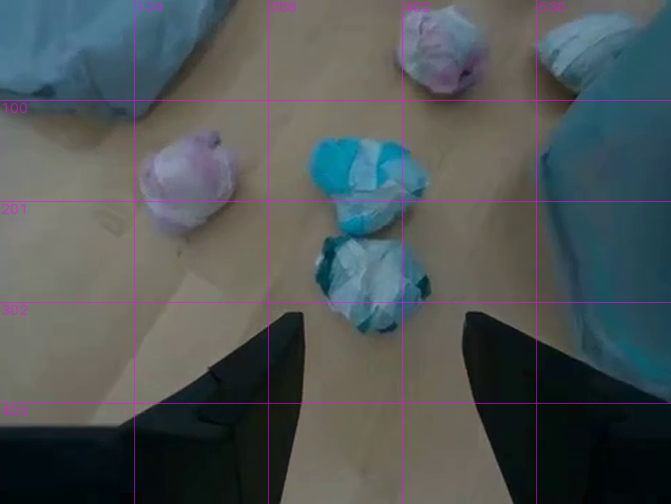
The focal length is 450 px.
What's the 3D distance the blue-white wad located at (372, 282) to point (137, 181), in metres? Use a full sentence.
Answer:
A string stretched from the blue-white wad located at (372, 282) to point (137, 181) would measure 0.149 m.
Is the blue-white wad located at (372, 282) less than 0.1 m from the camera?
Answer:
No
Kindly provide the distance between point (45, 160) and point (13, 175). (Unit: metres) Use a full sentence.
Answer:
A string stretched from point (45, 160) to point (13, 175) would measure 0.020 m.
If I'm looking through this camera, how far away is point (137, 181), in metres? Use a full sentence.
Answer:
Seen from the camera, point (137, 181) lies at a depth of 0.260 m.
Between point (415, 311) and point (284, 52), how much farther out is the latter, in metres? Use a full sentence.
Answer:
Point (284, 52) is farther from the camera than point (415, 311) by 0.037 m.
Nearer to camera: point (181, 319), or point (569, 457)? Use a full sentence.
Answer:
Of point (181, 319) and point (569, 457), nearest the camera position is point (569, 457).
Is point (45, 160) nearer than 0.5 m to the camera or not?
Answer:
Yes
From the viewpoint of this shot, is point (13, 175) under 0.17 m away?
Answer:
No
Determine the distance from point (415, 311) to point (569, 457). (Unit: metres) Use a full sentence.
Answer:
As the crow flies, point (415, 311) to point (569, 457) is 0.170 m.
